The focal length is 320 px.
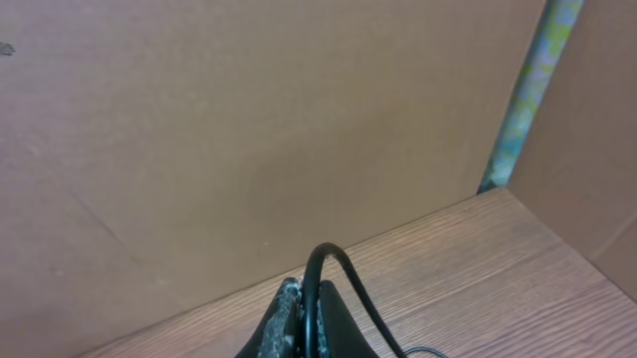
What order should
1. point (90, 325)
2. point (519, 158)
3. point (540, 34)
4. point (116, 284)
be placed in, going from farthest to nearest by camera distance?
1. point (519, 158)
2. point (90, 325)
3. point (116, 284)
4. point (540, 34)

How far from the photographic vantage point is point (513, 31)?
17.78 inches

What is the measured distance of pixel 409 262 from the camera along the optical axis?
639mm

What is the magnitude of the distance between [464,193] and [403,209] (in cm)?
15.2

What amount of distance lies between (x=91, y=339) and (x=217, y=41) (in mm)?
594

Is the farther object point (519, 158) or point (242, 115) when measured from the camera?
point (519, 158)

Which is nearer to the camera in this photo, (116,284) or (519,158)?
(116,284)

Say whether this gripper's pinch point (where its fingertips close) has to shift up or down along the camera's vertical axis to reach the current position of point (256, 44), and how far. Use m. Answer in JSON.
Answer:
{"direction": "up", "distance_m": 0.181}

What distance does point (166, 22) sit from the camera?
1.018 ft

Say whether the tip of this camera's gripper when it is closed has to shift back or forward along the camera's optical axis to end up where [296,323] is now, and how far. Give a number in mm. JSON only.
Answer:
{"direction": "back", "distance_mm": 27}

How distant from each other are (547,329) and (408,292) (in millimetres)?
221

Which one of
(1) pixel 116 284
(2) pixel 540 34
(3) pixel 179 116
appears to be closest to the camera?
(3) pixel 179 116

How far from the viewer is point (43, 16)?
27.8 centimetres

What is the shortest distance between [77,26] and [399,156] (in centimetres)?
45.7

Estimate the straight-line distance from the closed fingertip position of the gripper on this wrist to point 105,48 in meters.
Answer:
0.334

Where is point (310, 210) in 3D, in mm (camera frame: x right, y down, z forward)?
(-10, 58, 571)

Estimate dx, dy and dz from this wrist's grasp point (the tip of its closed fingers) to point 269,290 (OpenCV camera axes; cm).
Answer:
(-9.3, 19.2, 55.0)

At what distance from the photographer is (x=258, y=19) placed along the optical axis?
0.335 m

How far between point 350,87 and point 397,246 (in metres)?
0.376

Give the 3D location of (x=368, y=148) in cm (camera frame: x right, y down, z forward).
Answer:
(8.5, -4.6, 51.5)

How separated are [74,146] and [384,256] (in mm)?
544

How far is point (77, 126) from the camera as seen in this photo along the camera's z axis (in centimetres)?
34.8

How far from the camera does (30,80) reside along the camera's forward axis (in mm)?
305

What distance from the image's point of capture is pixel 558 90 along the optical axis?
1.695 feet

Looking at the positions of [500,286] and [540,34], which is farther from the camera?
[500,286]

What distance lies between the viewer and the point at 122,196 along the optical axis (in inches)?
16.81

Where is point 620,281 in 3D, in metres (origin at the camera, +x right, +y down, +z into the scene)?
(0.520, 0.178, 0.546)
